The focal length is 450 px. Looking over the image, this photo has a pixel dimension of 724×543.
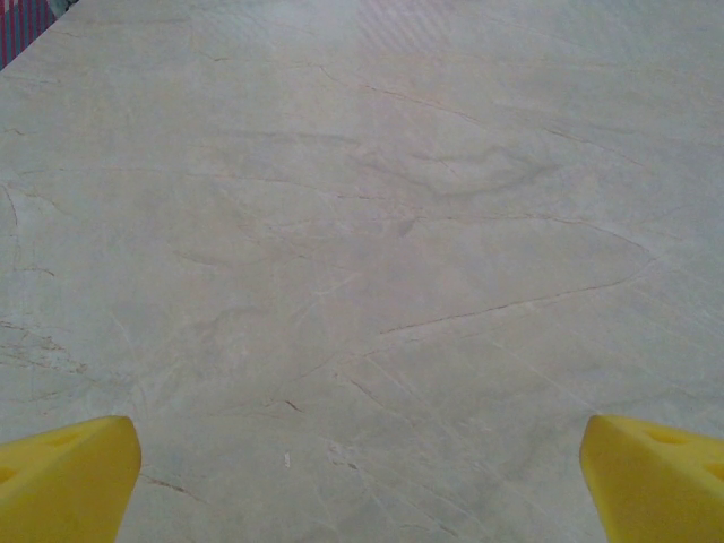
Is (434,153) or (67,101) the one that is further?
(67,101)

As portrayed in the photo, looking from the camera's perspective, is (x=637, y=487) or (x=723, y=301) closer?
(x=637, y=487)

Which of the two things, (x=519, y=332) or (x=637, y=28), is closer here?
(x=519, y=332)

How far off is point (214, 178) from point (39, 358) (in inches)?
4.12

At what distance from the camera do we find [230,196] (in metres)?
0.206

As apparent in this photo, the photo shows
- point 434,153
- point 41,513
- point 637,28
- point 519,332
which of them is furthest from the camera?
point 637,28

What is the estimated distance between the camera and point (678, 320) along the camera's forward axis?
0.538 feet

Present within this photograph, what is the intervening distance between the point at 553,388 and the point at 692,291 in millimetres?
76

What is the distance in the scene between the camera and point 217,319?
0.167 m

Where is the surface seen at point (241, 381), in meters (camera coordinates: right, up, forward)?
(-0.039, -0.037, 0.153)

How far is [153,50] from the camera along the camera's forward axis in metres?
0.287

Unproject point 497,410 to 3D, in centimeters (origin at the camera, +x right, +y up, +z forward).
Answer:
(4.7, -4.5, 14.5)

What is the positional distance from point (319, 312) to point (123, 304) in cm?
7.6

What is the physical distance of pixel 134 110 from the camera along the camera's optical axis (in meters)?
0.247

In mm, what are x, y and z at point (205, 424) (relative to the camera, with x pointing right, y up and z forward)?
(-49, -49, 144)

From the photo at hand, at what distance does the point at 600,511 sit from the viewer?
9.3 cm

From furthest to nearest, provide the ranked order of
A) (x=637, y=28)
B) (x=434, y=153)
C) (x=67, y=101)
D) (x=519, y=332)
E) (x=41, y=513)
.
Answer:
(x=637, y=28) > (x=67, y=101) > (x=434, y=153) > (x=519, y=332) > (x=41, y=513)

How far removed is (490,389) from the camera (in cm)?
14.9

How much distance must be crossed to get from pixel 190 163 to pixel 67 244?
0.067 m

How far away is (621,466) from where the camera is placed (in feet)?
0.281

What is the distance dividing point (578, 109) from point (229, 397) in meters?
0.231

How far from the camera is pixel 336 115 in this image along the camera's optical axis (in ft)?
0.791

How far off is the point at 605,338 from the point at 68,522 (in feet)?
0.542
